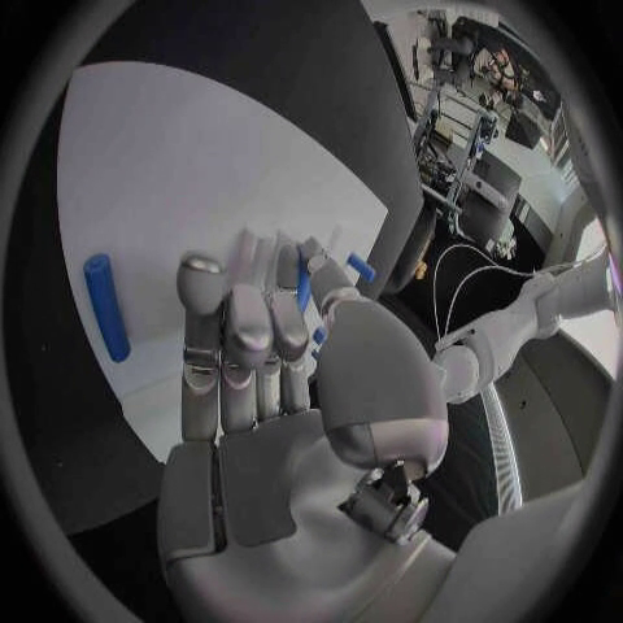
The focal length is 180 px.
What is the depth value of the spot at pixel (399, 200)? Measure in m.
0.321 meters
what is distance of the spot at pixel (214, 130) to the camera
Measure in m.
0.065 meters
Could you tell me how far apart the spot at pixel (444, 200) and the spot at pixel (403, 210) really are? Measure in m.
0.929 meters
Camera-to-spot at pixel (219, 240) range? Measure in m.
0.103 meters
